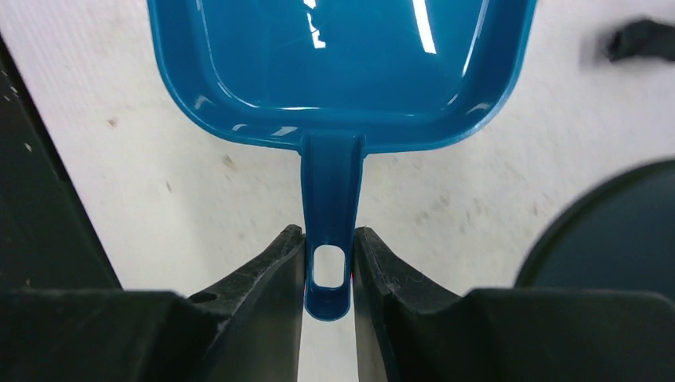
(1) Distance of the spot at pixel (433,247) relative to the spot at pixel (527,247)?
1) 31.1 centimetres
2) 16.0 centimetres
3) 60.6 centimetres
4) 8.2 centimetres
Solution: 4)
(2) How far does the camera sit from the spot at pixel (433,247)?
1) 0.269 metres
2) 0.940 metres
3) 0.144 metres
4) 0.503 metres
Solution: 1)
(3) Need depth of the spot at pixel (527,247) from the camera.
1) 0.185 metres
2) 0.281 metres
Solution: 2)
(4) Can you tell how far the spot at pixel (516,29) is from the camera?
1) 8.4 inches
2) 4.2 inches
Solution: 2)
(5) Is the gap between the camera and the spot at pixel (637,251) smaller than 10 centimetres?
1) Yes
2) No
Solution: 2)
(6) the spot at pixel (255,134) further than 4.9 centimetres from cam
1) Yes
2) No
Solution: 1)
